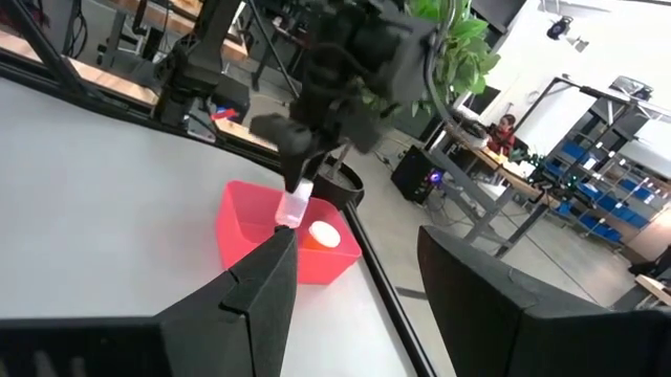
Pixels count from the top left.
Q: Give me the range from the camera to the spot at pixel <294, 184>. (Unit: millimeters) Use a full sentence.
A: The range from the camera to the spot at pixel <294, 184> is 396 millimeters.
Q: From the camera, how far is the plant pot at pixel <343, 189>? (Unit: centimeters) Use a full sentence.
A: The depth of the plant pot at pixel <343, 189> is 54.7 centimeters.
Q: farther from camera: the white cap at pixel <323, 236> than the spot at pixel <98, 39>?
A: no
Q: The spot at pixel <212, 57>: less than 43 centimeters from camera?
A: no
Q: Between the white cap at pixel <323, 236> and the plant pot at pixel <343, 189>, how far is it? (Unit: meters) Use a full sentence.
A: The 3D distance between the plant pot at pixel <343, 189> and the white cap at pixel <323, 236> comes to 0.110 meters.
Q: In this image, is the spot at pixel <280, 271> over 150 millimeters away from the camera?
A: no
